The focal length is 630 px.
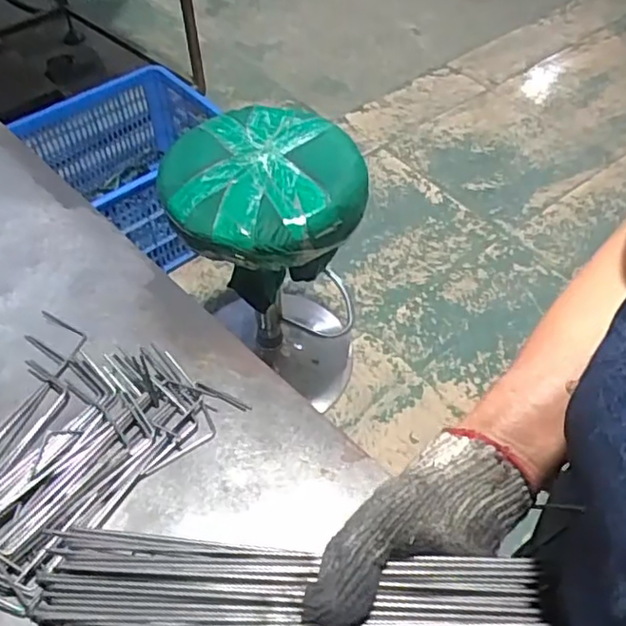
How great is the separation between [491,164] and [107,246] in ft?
4.586

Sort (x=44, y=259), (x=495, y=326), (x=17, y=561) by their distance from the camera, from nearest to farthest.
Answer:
(x=17, y=561) → (x=44, y=259) → (x=495, y=326)

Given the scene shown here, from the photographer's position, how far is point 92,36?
224.5cm

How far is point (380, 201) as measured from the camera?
5.773 feet

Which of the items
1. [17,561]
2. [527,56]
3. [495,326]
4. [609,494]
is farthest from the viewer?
[527,56]

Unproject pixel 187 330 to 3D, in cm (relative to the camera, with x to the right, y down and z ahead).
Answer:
(-12.9, 1.8, 64.9)

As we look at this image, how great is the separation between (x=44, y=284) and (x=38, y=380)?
0.422 ft

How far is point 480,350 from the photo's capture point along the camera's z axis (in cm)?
147.0

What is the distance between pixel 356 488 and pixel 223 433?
0.418ft

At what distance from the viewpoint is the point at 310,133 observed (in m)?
1.037

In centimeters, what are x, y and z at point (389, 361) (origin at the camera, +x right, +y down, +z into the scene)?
(17.6, 11.0, 144.9)

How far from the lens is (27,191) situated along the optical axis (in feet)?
2.521

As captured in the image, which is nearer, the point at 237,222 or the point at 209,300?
the point at 237,222

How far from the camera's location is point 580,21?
237.8 cm

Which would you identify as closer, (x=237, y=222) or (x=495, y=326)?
(x=237, y=222)

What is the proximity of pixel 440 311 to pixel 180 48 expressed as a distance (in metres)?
1.352

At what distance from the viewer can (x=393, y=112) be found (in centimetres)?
197.5

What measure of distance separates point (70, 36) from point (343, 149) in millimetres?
1706

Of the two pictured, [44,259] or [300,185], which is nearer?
[44,259]

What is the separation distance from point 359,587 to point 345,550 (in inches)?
0.67

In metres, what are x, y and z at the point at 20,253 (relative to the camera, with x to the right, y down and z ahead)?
(-0.328, -0.067, 0.708)

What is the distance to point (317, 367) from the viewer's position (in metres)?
1.411

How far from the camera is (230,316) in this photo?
59.99 inches
